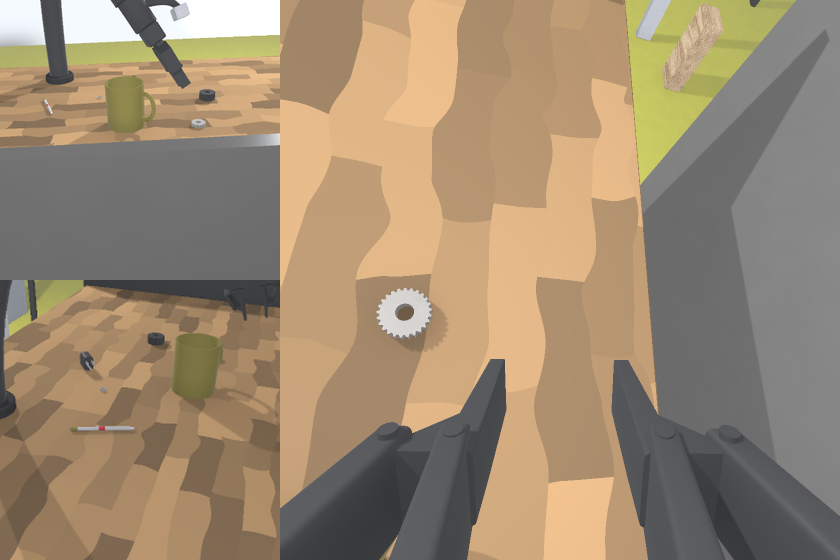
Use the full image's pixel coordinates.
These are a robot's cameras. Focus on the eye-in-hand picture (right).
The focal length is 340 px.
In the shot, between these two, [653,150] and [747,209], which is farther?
[653,150]

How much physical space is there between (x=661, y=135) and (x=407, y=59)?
1.57 m

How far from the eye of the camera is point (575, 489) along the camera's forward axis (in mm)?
235

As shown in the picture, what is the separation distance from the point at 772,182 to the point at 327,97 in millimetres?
597

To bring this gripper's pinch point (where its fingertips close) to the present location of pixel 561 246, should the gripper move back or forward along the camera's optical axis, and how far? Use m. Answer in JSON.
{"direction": "forward", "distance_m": 0.170}

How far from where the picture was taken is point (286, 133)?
0.851ft

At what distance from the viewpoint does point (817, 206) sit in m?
0.47

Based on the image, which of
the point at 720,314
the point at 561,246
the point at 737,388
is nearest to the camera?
the point at 561,246

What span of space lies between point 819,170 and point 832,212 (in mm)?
67

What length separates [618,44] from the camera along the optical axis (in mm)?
393

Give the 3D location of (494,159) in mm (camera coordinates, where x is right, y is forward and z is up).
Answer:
(-58, 301, 107)

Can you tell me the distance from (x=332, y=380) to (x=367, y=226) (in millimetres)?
111

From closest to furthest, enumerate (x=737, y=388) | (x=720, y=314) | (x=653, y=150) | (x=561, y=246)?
(x=561, y=246) < (x=737, y=388) < (x=720, y=314) < (x=653, y=150)

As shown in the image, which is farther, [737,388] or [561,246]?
[737,388]

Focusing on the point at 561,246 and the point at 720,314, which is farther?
the point at 720,314

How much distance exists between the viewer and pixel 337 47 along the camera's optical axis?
0.29 metres

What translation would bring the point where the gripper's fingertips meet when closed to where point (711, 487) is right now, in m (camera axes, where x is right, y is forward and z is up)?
(0.035, -0.044, -0.010)

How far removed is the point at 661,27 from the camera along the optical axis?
192.8 centimetres

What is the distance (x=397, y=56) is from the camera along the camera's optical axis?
30.8 cm

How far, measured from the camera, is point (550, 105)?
1.107 ft

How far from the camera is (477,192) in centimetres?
28.6

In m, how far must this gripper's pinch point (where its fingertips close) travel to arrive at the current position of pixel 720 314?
0.59

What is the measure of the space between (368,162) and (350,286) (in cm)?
10.3

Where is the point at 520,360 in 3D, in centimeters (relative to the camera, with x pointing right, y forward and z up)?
(-2.9, 25.2, -6.0)

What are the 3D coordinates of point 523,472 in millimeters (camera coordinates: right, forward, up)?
(-25, 230, -131)

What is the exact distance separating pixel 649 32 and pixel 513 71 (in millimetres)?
1923

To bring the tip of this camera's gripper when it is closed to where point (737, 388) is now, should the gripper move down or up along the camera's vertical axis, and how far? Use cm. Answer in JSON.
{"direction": "down", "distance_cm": 14.7}
